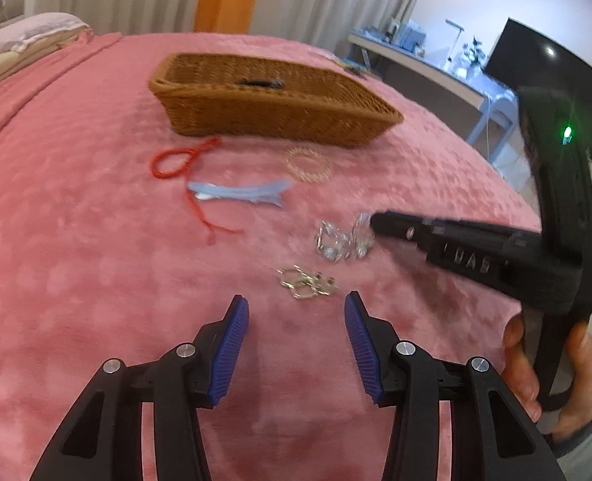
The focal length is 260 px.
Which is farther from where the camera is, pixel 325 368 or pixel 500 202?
pixel 500 202

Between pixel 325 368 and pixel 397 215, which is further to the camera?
pixel 397 215

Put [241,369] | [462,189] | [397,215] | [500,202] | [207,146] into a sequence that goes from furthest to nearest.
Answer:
1. [500,202]
2. [462,189]
3. [207,146]
4. [397,215]
5. [241,369]

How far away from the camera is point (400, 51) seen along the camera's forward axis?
1.26 metres

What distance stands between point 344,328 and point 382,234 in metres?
0.08

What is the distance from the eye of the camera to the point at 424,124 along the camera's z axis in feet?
1.76

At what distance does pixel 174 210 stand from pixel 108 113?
0.721 feet

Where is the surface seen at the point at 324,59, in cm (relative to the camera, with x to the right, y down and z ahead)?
(11.8, -74.8, 87.8)

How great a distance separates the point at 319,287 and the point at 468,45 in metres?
2.19

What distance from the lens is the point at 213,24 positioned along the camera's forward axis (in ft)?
4.28

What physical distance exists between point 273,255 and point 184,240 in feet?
0.19

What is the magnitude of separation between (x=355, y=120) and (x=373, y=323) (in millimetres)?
235

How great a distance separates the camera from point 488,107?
3.011ft

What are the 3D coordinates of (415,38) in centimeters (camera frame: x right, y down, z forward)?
(101.7, -171.6, 152.2)

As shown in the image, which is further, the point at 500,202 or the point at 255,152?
the point at 500,202

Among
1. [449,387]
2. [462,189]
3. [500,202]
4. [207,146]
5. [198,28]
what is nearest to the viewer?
[449,387]

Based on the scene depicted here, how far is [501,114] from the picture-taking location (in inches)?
39.09

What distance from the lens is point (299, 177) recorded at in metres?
0.23

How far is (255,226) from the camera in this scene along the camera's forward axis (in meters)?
0.17

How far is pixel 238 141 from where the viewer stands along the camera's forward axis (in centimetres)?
24.4

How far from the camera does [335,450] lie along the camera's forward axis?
0.304ft

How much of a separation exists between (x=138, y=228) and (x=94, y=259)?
0.04 meters

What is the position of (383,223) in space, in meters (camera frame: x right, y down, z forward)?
(0.063, -0.012, 0.179)
